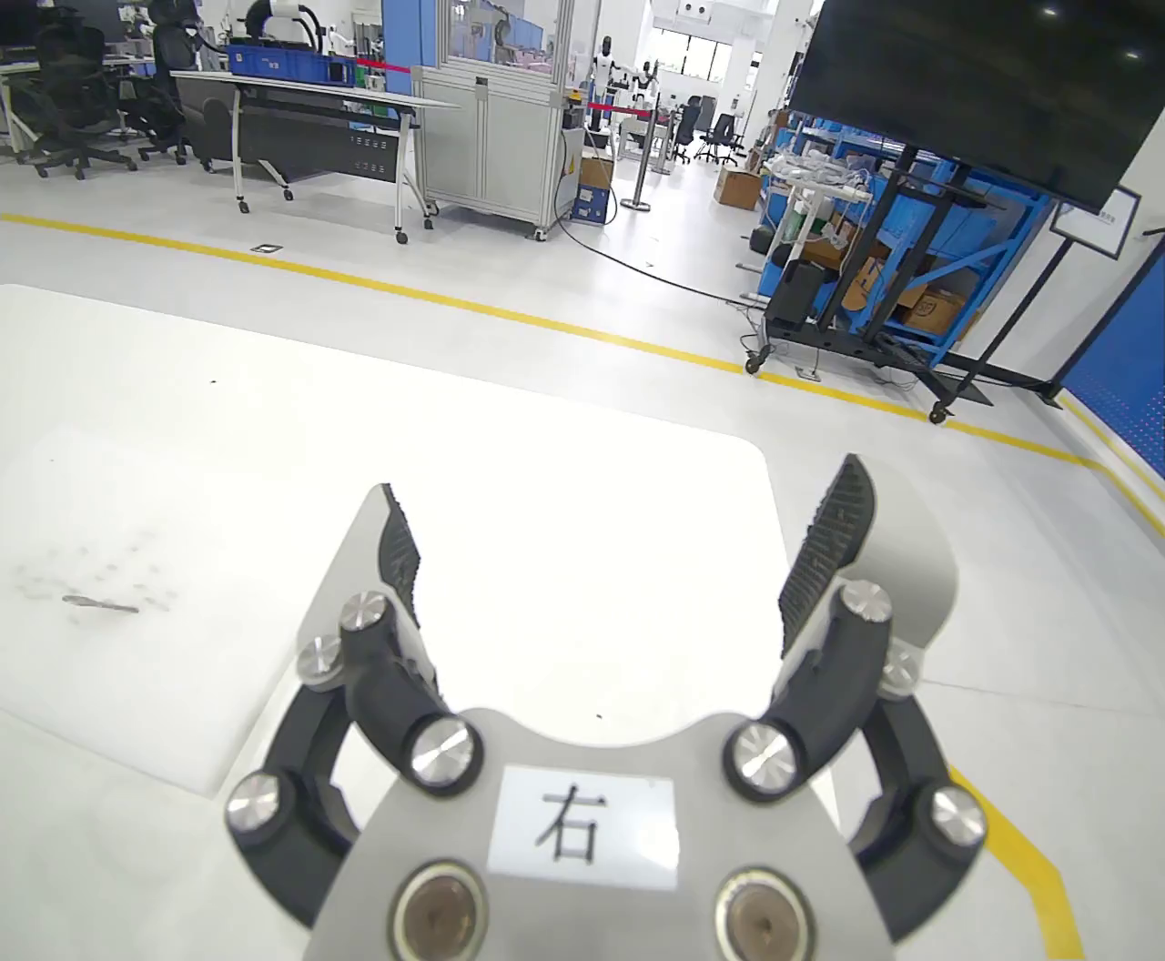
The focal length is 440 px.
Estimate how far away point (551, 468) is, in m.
0.458
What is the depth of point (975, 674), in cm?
111.1
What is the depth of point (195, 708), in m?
0.251
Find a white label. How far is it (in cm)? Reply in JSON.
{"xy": [560, 825], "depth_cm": 5.1}
